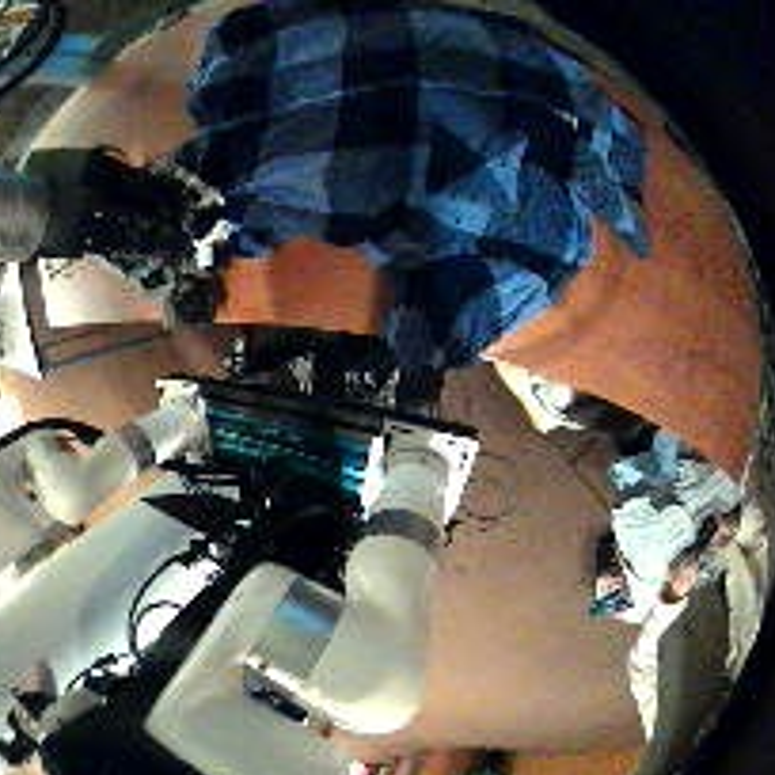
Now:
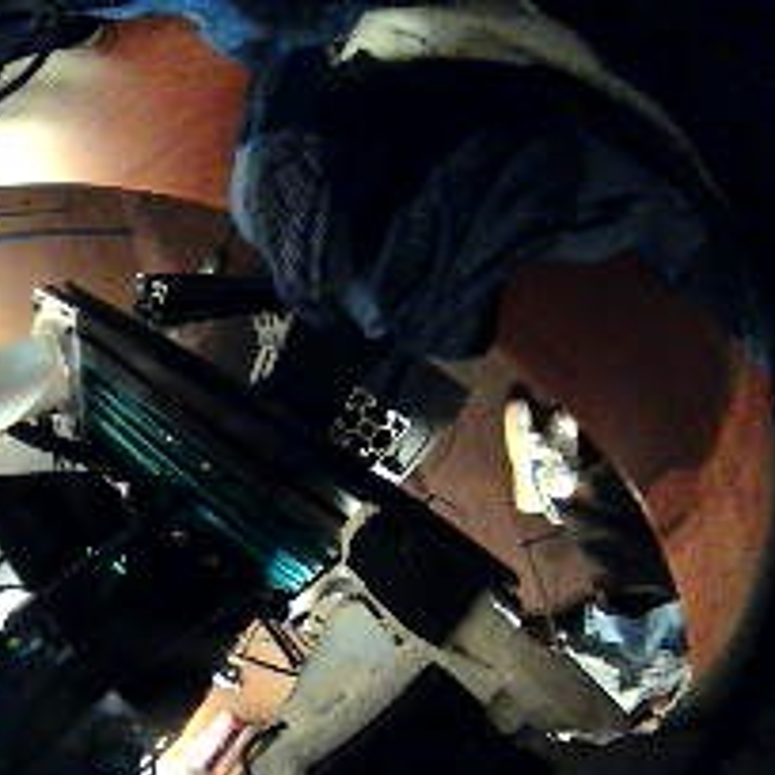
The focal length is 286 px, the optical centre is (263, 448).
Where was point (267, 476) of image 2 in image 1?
[324, 424]
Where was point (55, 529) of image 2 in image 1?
[206, 514]
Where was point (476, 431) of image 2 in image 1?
[482, 387]
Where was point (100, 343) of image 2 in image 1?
[217, 396]
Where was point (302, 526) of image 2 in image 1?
[348, 443]
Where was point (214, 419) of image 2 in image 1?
[291, 408]
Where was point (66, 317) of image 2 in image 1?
[189, 388]
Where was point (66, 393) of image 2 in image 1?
[197, 432]
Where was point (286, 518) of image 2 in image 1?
[340, 443]
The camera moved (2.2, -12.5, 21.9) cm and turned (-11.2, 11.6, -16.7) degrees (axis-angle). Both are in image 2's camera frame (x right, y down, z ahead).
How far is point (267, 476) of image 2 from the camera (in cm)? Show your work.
Same point in image 1: (324, 424)
Lens distortion: small
With the camera's turn undone = (324, 424) rotated by (11.2, -11.6, 16.7) degrees = (279, 379)
Disparity in y = 379 − 476 = -97 px
Pixels from centre = 379 − 448 = -69 px
Depth = (focal length × move down − pixels from centre × move ahead) / disparity = (286 × (-12.5) − (-69) × 21.9) / (-97) = (-3575 − (-1511.1)) / (-97) = -2063.9 / (-97) = 21.3 cm
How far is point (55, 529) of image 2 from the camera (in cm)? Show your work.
Same point in image 1: (206, 514)
Lens distortion: too large to triangulate
Estimated depth ≈ 29.3 cm
